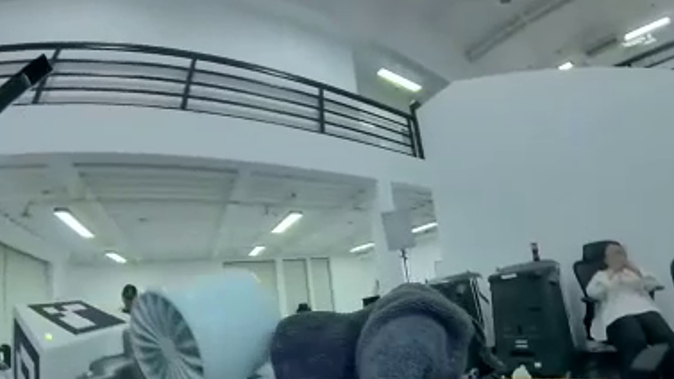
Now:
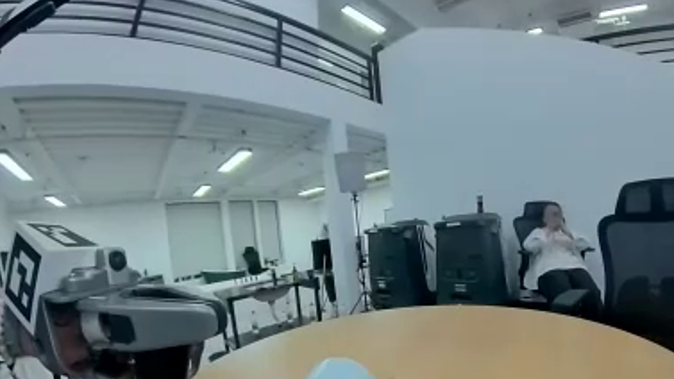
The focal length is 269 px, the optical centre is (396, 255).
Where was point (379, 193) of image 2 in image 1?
[428, 247]
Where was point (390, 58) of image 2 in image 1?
[428, 113]
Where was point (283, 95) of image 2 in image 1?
[328, 159]
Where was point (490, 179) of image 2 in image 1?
[543, 222]
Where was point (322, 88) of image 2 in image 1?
[366, 149]
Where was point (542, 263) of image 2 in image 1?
[609, 310]
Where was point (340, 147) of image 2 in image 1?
[387, 205]
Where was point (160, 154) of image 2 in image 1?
[216, 217]
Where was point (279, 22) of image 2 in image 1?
[320, 90]
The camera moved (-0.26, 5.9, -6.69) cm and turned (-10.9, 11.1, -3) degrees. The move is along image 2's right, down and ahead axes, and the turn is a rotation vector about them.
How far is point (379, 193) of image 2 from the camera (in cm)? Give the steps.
Same point in image 1: (428, 247)
Lens distortion: small
Corrected for the turn = (428, 247) rotated by (10.9, -11.1, 3) degrees = (377, 195)
Disparity in x = 377 - 379 = -2 px, too small to triangulate
Estimated depth ~ 523.2 cm
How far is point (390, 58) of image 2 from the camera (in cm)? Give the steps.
Same point in image 1: (428, 113)
Lens distortion: too large to triangulate
Estimated depth ~ 294.0 cm
